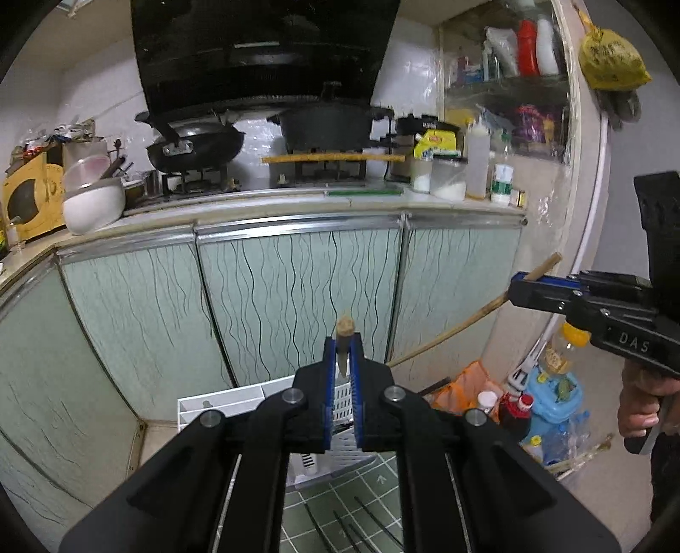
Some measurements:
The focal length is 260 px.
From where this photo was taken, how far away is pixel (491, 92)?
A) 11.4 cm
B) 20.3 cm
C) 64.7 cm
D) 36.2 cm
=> C)
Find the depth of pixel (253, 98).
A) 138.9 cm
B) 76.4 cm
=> B)
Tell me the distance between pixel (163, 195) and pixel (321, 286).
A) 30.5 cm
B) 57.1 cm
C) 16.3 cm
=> B)
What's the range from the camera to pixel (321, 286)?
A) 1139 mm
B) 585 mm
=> B)
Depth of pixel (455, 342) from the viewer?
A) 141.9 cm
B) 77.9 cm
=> B)
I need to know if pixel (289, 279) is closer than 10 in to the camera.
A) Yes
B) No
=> B)
